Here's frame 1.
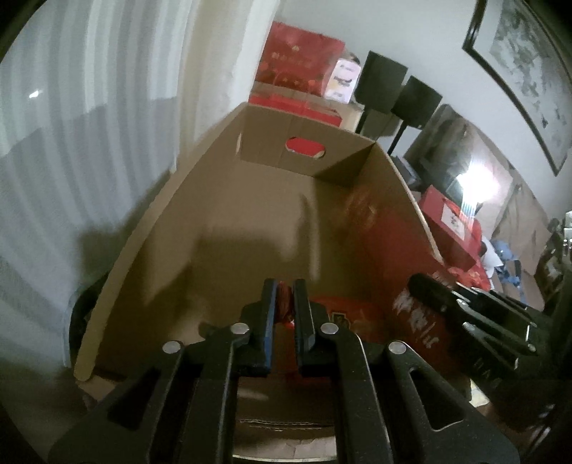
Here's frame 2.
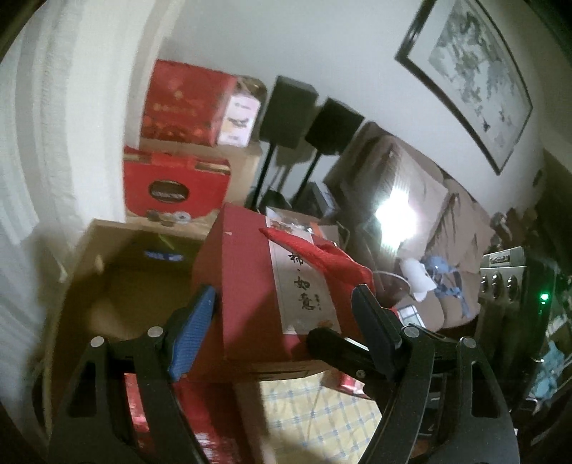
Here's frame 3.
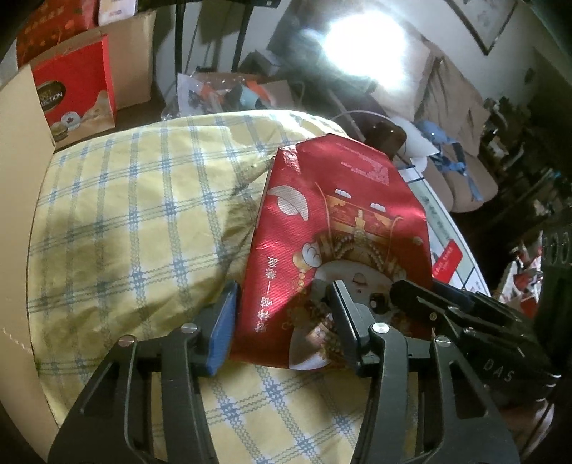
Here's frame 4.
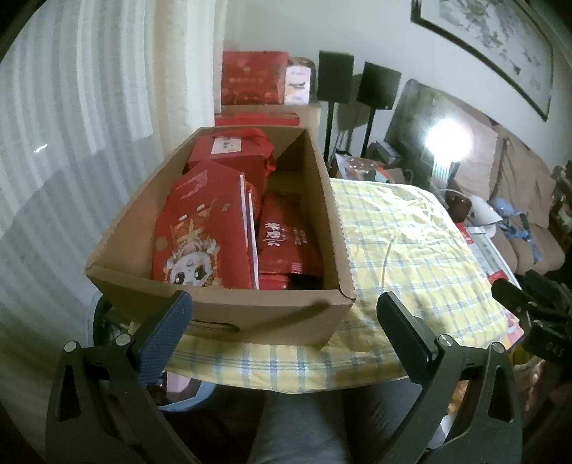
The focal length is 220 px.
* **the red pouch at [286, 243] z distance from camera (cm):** 23
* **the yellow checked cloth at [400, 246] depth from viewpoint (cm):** 34
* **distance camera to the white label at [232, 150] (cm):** 34
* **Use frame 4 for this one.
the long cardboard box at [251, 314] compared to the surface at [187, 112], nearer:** long cardboard box at [251, 314]
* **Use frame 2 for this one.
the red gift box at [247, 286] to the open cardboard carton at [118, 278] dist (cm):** 31
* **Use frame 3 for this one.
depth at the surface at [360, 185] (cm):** 17
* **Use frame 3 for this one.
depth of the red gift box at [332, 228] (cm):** 14
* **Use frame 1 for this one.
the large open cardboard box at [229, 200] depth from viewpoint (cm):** 30
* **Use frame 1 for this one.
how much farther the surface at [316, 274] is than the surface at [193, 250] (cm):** 4
